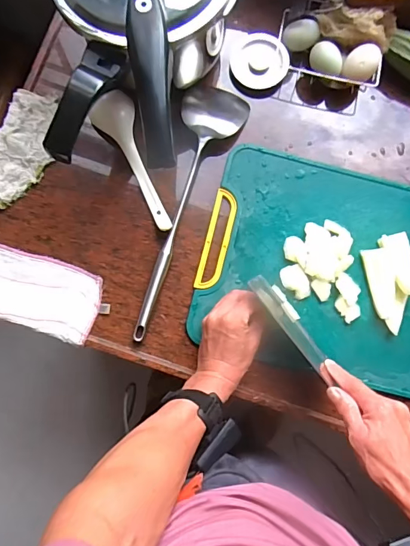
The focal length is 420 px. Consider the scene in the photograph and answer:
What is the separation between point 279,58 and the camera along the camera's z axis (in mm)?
618

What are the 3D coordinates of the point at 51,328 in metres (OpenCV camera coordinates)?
(-0.207, 0.075, 0.568)

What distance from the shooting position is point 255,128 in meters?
0.627

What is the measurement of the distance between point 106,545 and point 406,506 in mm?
291

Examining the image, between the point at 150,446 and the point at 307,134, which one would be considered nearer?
the point at 150,446

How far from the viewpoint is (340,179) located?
2.018 feet

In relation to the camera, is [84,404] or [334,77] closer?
[334,77]

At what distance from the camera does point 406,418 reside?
453 millimetres

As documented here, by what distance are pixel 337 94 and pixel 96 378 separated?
1006 millimetres

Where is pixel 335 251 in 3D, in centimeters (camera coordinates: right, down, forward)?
(18.4, -3.1, 59.2)

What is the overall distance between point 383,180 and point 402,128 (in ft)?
0.289

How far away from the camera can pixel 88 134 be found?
59.6 centimetres

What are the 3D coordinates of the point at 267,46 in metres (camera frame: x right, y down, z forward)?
(0.092, -0.332, 0.618)

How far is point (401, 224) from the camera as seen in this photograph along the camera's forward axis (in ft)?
1.985

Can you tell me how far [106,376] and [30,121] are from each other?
858 millimetres

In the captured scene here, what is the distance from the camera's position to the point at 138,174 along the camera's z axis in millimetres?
597

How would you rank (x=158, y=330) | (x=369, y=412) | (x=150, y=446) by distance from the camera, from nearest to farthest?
1. (x=150, y=446)
2. (x=369, y=412)
3. (x=158, y=330)

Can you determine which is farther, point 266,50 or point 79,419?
point 79,419

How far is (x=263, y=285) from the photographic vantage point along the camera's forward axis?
559mm

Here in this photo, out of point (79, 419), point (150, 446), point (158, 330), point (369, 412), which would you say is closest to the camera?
point (150, 446)

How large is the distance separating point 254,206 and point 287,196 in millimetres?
51

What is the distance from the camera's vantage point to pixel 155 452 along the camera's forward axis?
389 millimetres

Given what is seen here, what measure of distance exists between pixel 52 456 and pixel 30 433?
10.1 centimetres
